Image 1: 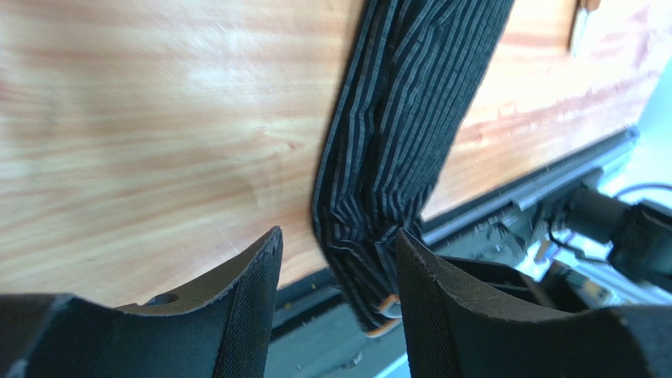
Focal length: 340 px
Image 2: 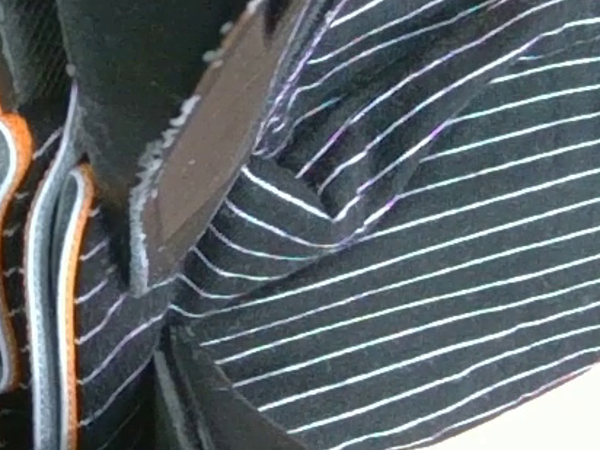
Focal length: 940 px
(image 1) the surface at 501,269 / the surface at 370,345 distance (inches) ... 5.2
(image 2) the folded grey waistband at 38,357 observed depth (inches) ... 4.2
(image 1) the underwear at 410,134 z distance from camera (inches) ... 7.5
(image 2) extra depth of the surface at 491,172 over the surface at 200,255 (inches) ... 1.4
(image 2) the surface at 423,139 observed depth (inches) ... 7.3
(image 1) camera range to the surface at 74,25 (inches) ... 3.6
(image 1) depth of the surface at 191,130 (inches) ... 4.8
